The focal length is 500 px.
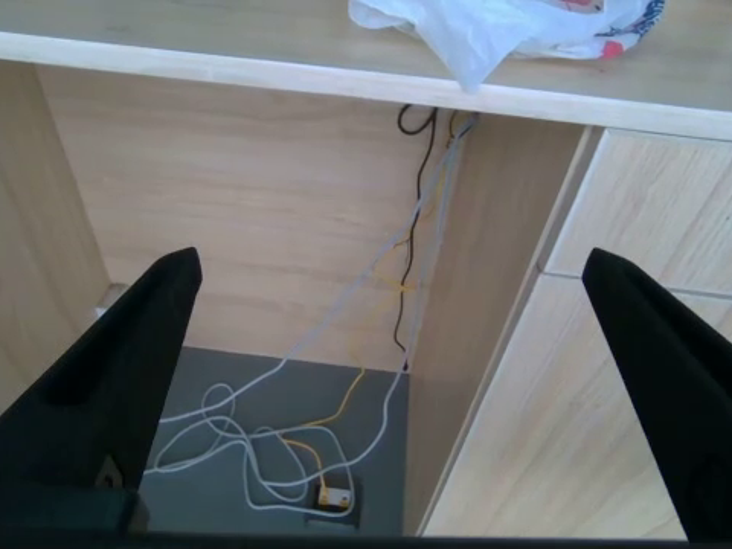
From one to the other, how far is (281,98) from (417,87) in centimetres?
60.0

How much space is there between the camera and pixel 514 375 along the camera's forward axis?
53.8cm

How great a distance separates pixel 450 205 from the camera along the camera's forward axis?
0.92 metres

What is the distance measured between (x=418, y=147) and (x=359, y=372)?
0.62 meters

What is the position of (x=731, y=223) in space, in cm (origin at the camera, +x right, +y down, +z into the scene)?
(28.0, -3.9, 39.4)

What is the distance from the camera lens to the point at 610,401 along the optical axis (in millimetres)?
554

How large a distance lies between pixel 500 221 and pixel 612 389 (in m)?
0.21

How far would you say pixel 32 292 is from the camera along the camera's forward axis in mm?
940

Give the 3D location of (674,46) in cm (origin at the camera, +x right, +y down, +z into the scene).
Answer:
(25.8, -19.0, 43.1)

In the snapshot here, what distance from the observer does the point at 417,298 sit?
1.11m

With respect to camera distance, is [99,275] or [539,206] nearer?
[539,206]

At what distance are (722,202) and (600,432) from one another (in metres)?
0.32

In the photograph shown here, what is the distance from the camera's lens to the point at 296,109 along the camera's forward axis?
887mm

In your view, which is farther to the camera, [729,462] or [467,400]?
[467,400]

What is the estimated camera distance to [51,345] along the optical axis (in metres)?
1.01

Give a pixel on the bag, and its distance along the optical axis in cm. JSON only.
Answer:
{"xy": [513, 31], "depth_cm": 31.0}

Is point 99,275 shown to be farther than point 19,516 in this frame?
Yes

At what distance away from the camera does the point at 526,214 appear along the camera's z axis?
1.580 ft
